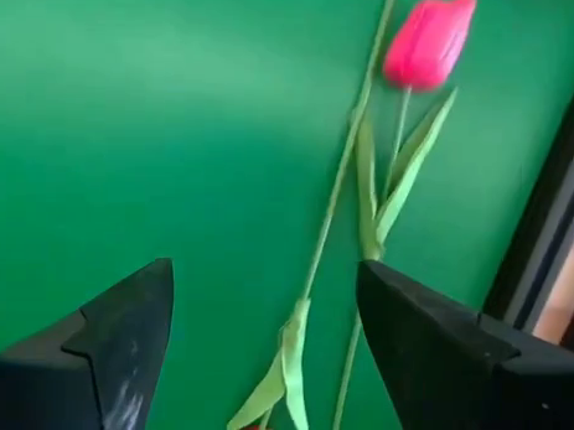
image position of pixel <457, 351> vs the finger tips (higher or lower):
lower
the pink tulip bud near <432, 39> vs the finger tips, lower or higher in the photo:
higher
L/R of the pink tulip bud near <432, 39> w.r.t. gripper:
right
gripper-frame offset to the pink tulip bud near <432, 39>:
right 8.9 cm; up 6.6 cm; forward 12.0 cm
